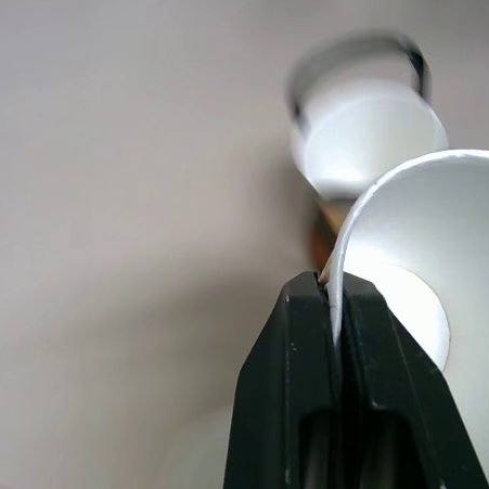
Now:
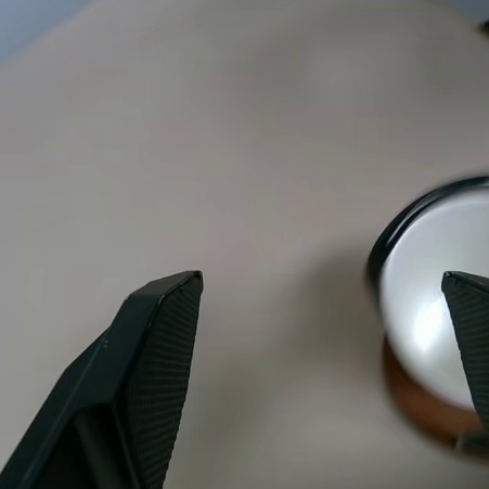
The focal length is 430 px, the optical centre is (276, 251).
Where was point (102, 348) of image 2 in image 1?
on the gripper
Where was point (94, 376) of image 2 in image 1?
on the gripper
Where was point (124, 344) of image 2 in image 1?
on the gripper
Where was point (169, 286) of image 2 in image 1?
on the gripper
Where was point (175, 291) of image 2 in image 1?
on the gripper
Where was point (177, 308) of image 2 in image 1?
on the gripper
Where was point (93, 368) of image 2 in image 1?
on the gripper
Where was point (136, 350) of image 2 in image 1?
on the gripper
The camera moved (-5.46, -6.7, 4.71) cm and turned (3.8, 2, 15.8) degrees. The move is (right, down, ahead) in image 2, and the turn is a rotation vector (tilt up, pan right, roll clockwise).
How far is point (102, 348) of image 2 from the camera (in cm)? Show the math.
Same point in image 1: it moves with the camera, so can't triangulate
Depth by eye ≈ 6.6 cm
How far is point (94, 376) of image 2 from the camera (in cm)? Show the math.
Same point in image 1: it moves with the camera, so can't triangulate
Depth by eye ≈ 6.2 cm
